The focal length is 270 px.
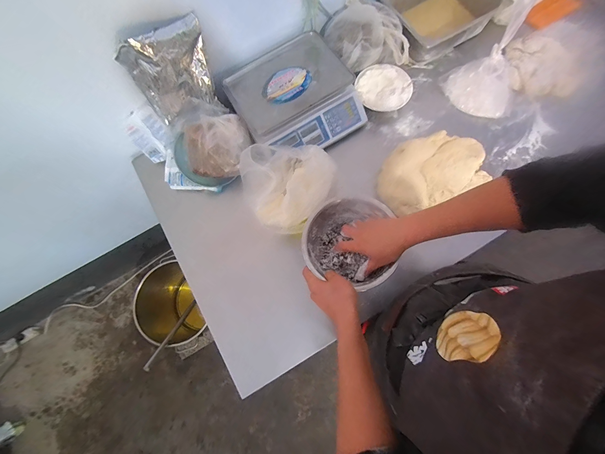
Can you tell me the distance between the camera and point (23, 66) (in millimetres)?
967

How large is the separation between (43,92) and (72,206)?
49.7cm

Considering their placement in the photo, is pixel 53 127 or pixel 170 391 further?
pixel 170 391

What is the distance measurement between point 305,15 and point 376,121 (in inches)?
14.91

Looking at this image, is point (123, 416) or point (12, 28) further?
point (123, 416)

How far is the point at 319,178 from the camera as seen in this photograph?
66.6cm

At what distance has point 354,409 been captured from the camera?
0.384 meters

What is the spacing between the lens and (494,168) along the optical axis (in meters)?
0.793

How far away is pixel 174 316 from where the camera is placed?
4.341 ft

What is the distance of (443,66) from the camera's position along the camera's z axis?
878 millimetres

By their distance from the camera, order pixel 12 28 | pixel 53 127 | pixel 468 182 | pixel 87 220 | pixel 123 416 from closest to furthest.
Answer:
pixel 468 182, pixel 12 28, pixel 53 127, pixel 87 220, pixel 123 416

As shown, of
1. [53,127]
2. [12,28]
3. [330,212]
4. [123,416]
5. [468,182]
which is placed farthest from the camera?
[123,416]

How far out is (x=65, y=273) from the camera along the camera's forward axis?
1349mm

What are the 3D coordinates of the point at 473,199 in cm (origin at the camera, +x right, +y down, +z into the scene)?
(26.7, -4.3, 41.7)

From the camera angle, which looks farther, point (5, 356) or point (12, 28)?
point (5, 356)

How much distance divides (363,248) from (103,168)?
1.353 meters

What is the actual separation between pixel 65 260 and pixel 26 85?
0.793 m

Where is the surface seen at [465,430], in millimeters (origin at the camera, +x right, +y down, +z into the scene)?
(146, 182, 240)

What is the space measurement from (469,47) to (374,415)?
44.44 inches

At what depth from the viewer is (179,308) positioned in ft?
4.473

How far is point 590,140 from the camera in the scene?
83.0 centimetres

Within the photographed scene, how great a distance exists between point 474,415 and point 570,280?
169 mm

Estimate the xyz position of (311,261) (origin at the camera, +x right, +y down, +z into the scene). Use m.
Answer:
(0.020, 0.075, 0.578)
